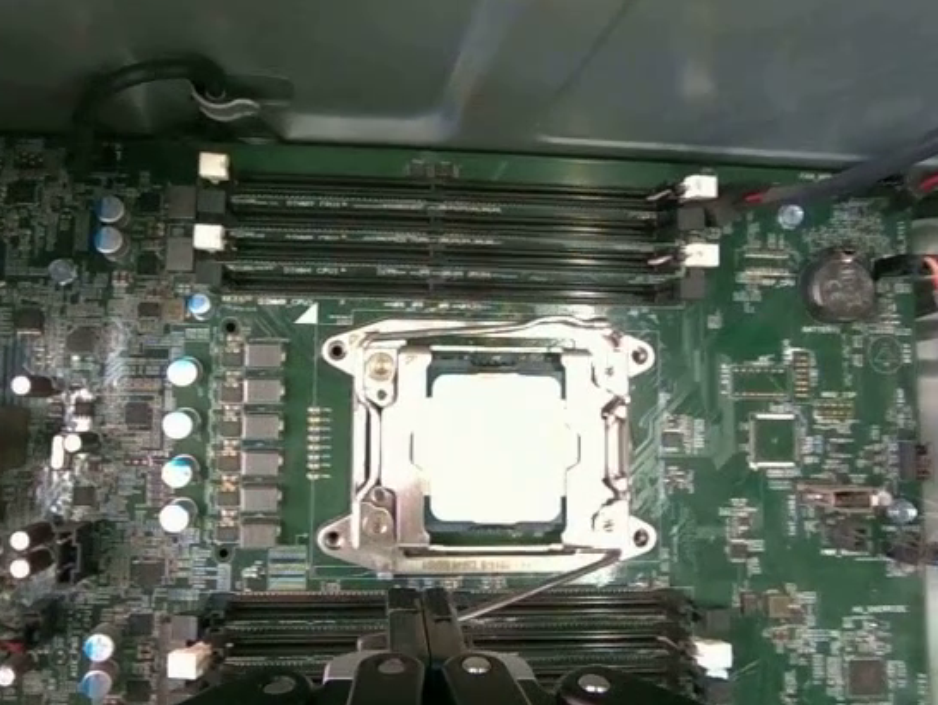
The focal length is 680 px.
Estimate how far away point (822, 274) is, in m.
0.214
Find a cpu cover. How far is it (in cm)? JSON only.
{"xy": [392, 441], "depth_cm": 19.9}
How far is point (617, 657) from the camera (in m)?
0.202
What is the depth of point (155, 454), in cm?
19.8
